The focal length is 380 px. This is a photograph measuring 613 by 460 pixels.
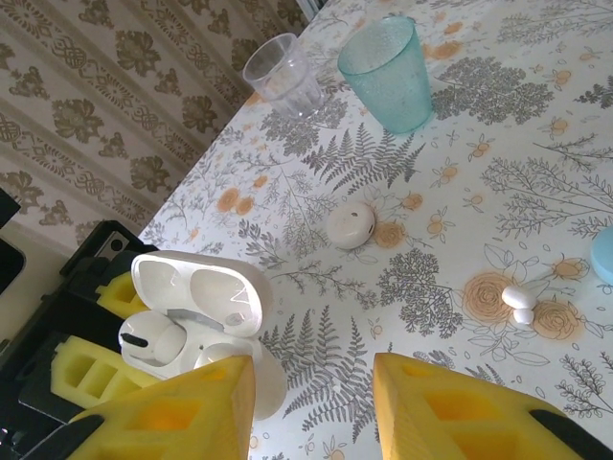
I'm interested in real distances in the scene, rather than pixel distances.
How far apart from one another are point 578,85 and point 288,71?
31.1 cm

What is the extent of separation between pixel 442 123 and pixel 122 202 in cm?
53.9

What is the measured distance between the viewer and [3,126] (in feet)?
1.695

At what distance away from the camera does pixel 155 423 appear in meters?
0.071

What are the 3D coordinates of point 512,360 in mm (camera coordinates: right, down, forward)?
(137, 88, 250)

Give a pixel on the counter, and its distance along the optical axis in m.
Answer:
(460,192), 0.336 m

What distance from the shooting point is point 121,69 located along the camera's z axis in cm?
58.3

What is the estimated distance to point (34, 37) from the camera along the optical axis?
0.507m

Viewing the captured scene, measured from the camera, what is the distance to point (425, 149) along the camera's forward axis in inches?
15.03

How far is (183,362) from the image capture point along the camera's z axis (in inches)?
4.60

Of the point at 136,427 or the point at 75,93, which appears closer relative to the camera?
the point at 136,427

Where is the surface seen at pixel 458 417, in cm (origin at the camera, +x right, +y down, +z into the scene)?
(2.9, 3.7, 7.3)

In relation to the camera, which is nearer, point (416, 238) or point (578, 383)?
point (578, 383)

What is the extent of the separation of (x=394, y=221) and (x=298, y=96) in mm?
234

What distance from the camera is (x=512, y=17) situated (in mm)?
411

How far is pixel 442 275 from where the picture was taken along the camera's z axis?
1.003 feet

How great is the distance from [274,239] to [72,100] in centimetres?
39.7

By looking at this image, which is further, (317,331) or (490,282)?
(317,331)
